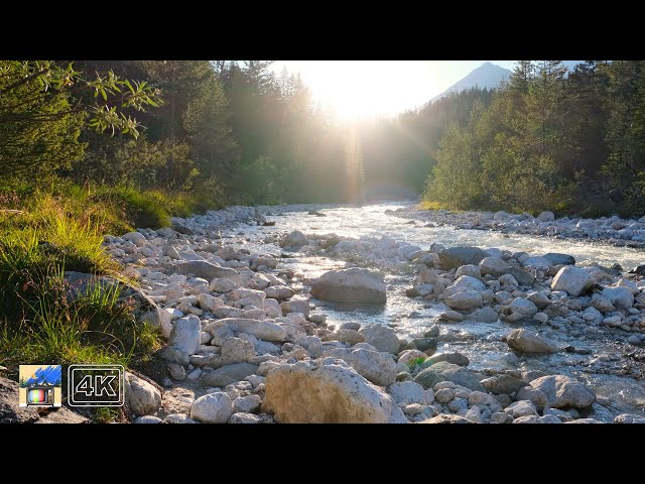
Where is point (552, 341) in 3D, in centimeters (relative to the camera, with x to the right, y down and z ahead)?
(272, 117, 531)

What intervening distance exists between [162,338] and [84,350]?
1.07 m

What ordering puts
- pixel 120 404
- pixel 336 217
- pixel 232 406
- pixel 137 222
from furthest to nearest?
pixel 336 217
pixel 137 222
pixel 232 406
pixel 120 404

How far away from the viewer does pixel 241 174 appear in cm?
3938

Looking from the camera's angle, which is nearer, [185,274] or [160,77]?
[185,274]

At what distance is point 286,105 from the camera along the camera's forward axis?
53219 millimetres

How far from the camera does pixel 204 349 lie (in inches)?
163

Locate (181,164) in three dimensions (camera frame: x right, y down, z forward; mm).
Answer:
(-7532, -4130, 24047)

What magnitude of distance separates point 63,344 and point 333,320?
12.5 feet

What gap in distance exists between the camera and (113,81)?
9.72 feet

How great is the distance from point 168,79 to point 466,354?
30139 millimetres

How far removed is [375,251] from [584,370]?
760 centimetres

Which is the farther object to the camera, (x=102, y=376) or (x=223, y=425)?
(x=102, y=376)

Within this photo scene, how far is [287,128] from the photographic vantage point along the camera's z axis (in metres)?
51.6

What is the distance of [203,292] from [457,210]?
93.9 ft

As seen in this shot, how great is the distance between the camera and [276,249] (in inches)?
489

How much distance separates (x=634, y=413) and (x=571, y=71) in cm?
3896

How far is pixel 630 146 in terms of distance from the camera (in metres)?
24.4

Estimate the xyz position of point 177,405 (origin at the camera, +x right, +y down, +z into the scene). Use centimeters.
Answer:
(-97, 110, 302)

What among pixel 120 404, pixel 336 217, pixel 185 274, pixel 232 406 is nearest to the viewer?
pixel 120 404

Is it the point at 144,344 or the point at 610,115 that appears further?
the point at 610,115

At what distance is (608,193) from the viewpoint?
81.7 feet

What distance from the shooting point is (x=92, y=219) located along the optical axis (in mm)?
8781
